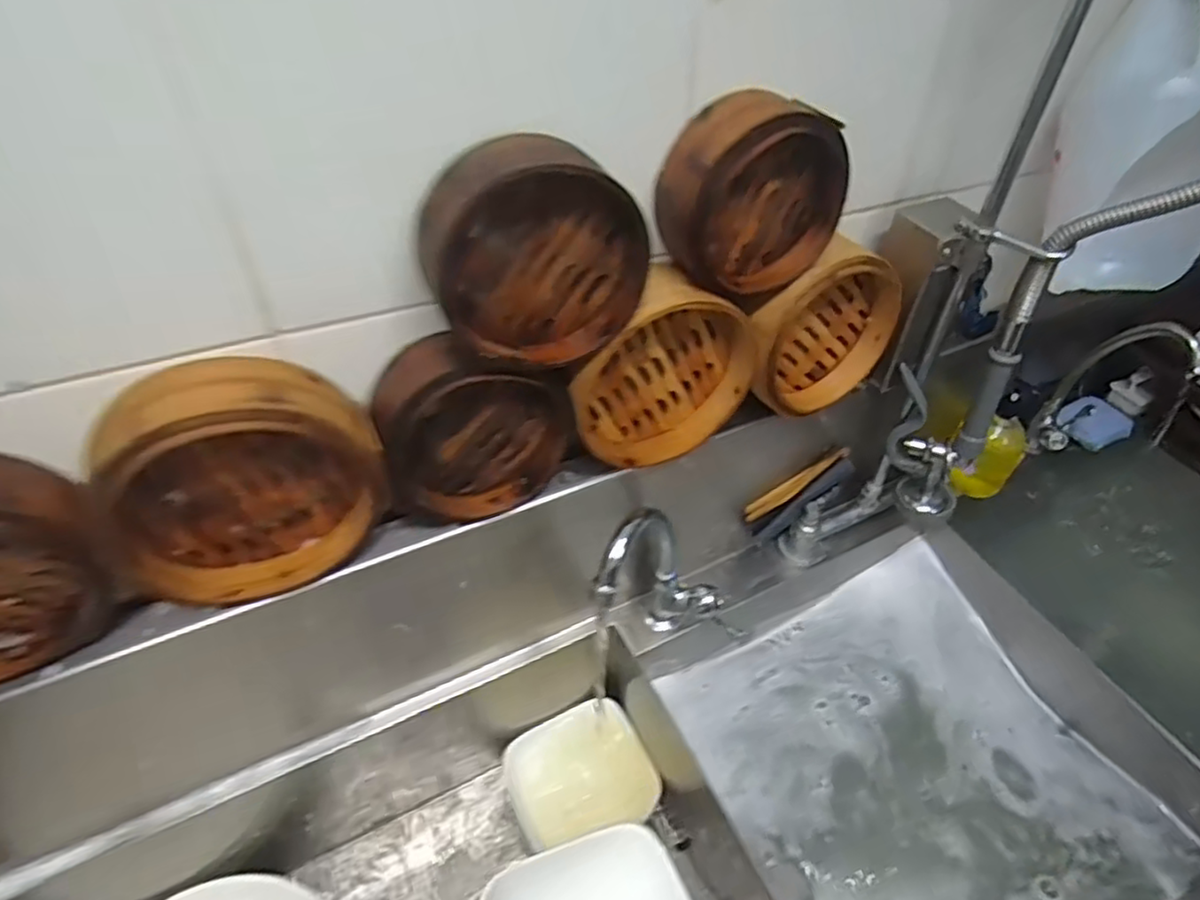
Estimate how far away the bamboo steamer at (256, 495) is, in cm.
46.8
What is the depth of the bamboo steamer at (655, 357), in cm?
59.1
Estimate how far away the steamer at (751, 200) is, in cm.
53.9
